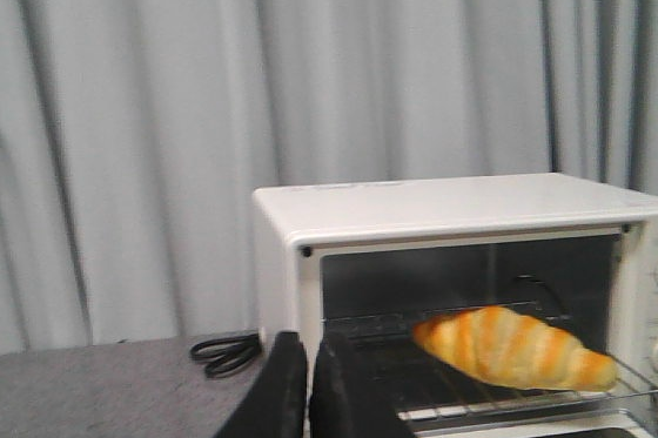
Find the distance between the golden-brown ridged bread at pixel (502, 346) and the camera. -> About 44.4 cm
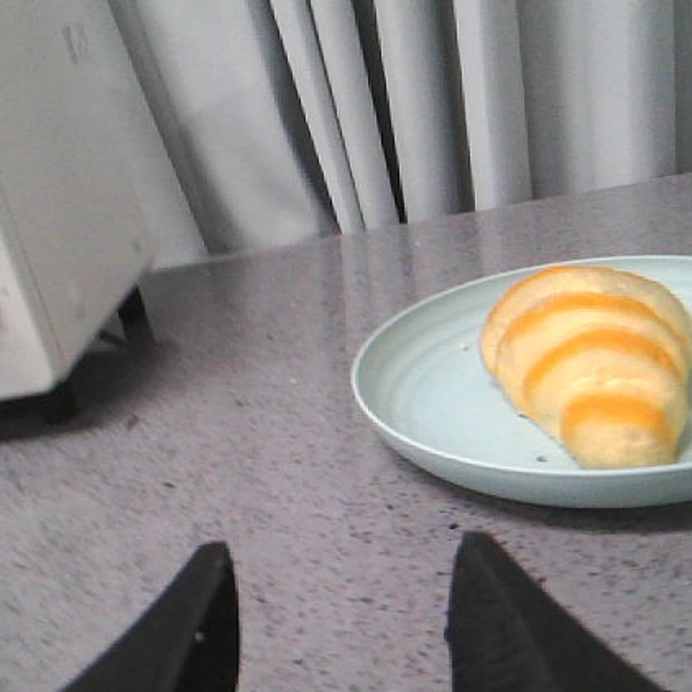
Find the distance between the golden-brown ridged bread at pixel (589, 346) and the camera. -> About 28.9 cm
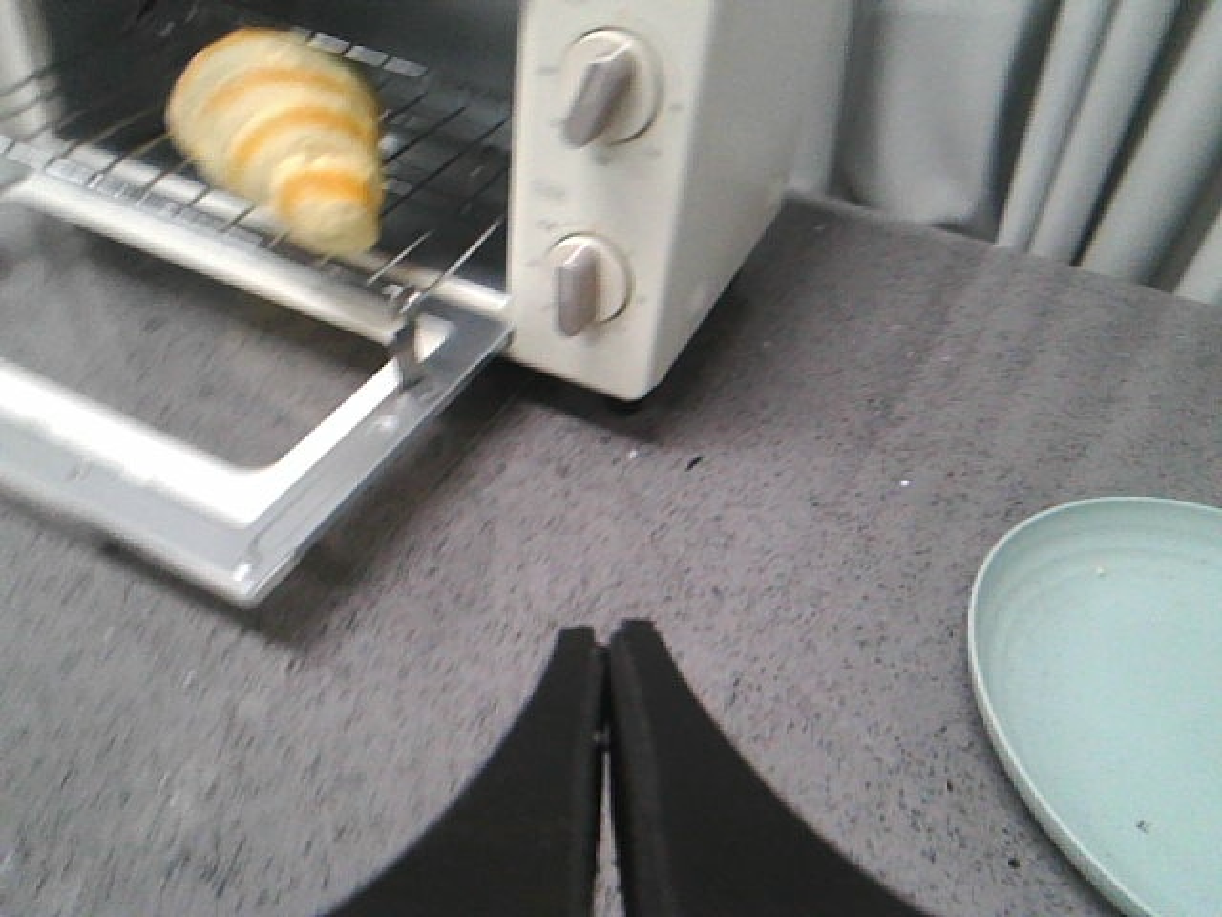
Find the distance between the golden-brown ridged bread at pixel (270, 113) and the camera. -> About 36.3 cm
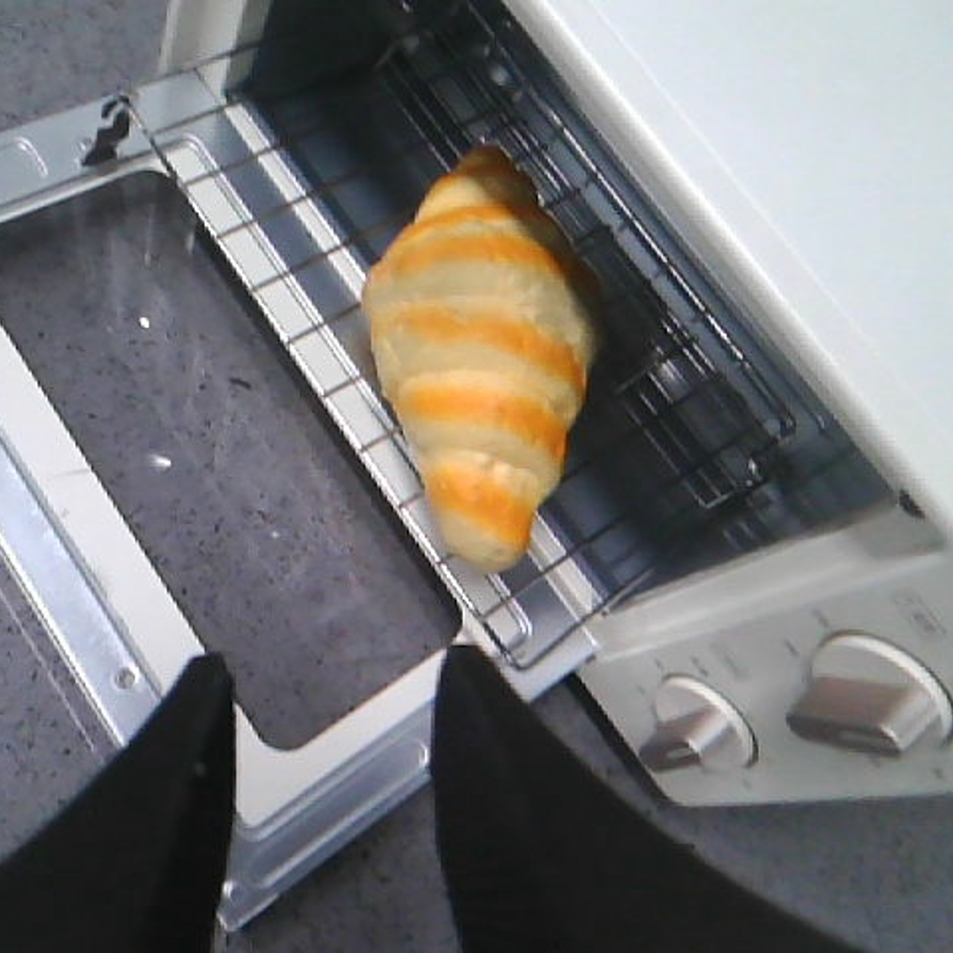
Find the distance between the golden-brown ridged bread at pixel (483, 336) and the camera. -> About 30.2 cm
